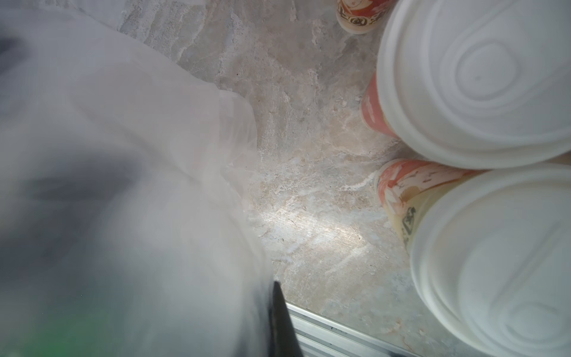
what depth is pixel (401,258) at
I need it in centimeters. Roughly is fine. I'd say 27cm.
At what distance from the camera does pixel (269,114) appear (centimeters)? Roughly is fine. About 28cm from the camera.
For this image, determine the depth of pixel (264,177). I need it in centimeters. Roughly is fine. It's about 30cm away.
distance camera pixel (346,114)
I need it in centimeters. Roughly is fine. Somewhere near 26cm.
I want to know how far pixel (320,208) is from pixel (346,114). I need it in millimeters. Around 124mm, point to point.
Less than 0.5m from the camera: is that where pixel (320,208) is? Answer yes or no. Yes
